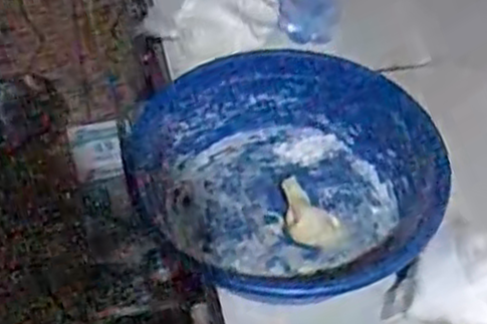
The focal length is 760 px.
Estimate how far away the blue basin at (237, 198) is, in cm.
67.4
